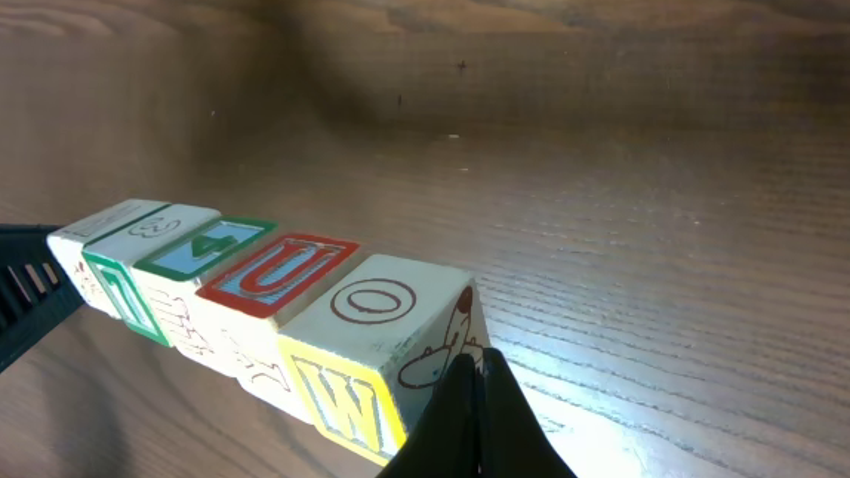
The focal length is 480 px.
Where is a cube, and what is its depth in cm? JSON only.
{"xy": [373, 342], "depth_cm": 8.7}
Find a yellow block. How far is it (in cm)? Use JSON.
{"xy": [344, 389], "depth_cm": 8.9}
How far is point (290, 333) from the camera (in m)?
0.09
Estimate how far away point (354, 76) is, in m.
0.26
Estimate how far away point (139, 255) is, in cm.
13.2
